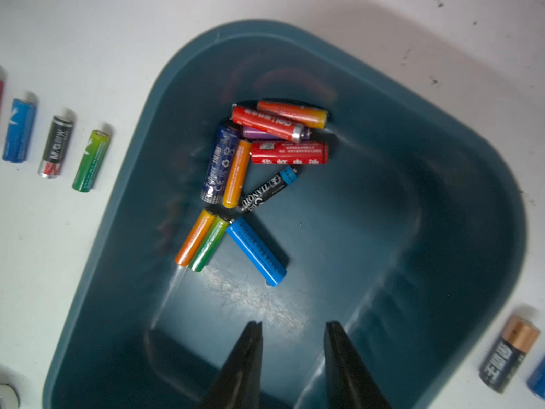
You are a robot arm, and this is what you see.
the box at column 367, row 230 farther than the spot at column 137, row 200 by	2.9 cm.
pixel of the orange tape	Can't see any orange tape.
